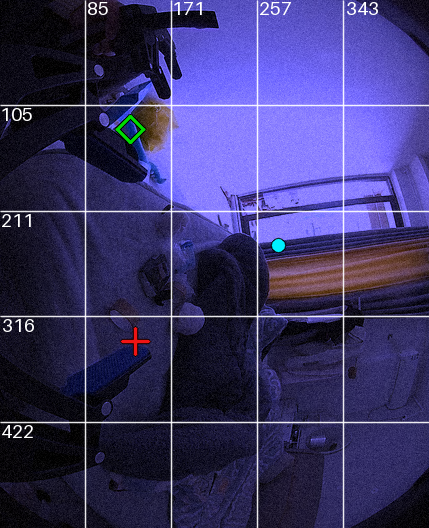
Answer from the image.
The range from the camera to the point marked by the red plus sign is 12 inches.
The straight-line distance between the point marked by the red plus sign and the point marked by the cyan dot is 79 inches.
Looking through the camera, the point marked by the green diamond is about 34 inches away.
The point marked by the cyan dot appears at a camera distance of 81 inches.
